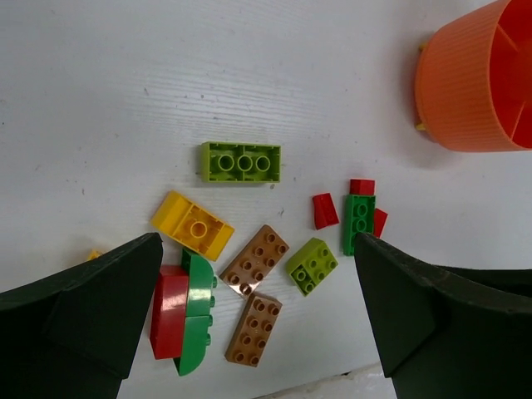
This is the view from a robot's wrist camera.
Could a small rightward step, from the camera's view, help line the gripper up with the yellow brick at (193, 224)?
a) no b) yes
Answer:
a
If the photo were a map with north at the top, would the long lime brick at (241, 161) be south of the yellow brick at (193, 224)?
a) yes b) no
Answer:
b
